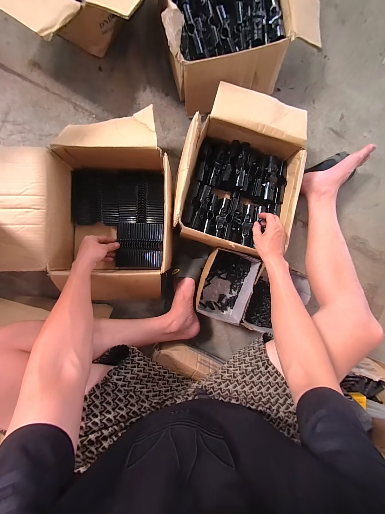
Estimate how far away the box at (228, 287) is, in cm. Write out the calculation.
Opposite edges: (236, 253), (215, 319)
Real size ≈ 21.4 cm
Size in pixels = √((236 - 215)² + (319 - 253)²) = 69 px
Focal length ≈ 200 px
Depth = focal length · real size / size in pixels = 200 · 21.4 / 69 = 62.0 cm
